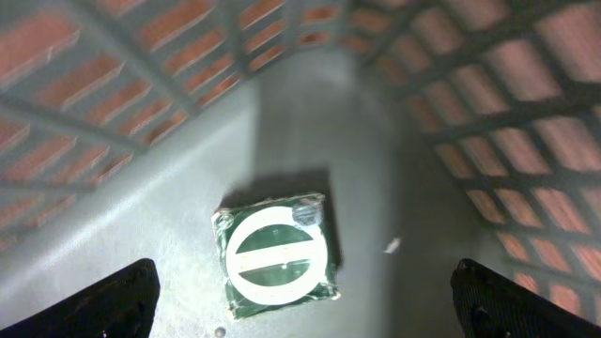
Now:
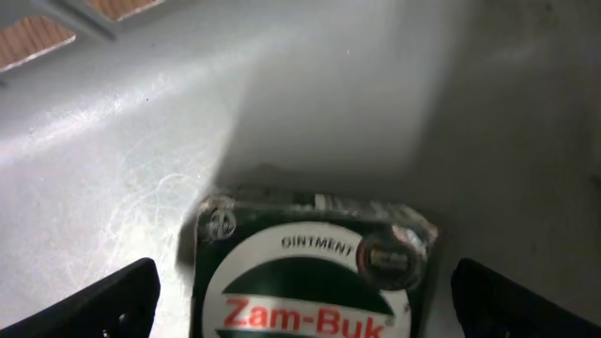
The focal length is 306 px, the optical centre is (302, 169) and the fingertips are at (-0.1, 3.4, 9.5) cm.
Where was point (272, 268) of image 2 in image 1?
[255, 235]
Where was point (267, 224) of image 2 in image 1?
[246, 215]
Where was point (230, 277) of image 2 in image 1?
[237, 245]
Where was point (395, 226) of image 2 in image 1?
[303, 199]
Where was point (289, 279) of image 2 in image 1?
[264, 238]
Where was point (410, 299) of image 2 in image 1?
[321, 228]
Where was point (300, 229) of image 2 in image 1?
[262, 213]
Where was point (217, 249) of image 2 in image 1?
[226, 234]
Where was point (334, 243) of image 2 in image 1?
[279, 214]
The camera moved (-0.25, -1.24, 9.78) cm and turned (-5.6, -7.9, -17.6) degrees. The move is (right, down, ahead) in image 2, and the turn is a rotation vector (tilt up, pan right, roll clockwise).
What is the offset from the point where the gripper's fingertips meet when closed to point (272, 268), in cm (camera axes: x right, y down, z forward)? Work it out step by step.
In image 1: (255, 235)
Lens distortion: small
Corrected for the turn = (255, 235) rotated by (5.6, 7.9, 17.6) degrees = (285, 194)
Parallax in y = 194 - 268 = -74 px
Pixels from centre = 194 - 169 = 25 px
Depth = (focal length × move down - pixels from centre × move ahead) / parallax = (306 × (-1.24) - 25 × 9.78) / (-74) = (-379.44 - 244.5) / (-74) = -623.94 / (-74) = 8.4 cm
Right of the camera = (x - centre x) × depth / focal length = (272 - 302) × 8.4 / 306 = -0.8 cm
Down from the camera = (y - centre y) × depth / focal length = (268 - 169) × 8.4 / 306 = 2.7 cm
From the fingertips = (right, down, depth) - fingertips = (-0.8, 2.7, 8.4) - (-0.1, 3.4, 9.5) = (-0.7, -0.7, -1.1) cm
Would closing now pinch that exact spot? maybe
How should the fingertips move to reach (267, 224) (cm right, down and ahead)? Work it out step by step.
In image 1: (246, 215)
Lens distortion: small
Corrected for the turn = (246, 215) rotated by (5.6, 7.9, 17.6) degrees = (282, 172)
Parallax in y = 172 - 224 = -52 px
Pixels from centre = 172 - 169 = 3 px
Depth = (focal length × move down - pixels from centre × move ahead) / parallax = (306 × (-1.24) - 3 × 9.78) / (-52) = (-379.44 - 29.34) / (-52) = -408.78 / (-52) = 7.9 cm
Right of the camera = (x - centre x) × depth / focal length = (267 - 302) × 7.9 / 306 = -0.9 cm
Down from the camera = (y - centre y) × depth / focal length = (224 - 169) × 7.9 / 306 = 1.4 cm
From the fingertips = (right, down, depth) - fingertips = (-0.9, 1.4, 7.9) - (-0.1, 3.4, 9.5) = (-0.8, -2.0, -1.6) cm
Would closing now pinch that exact spot? no
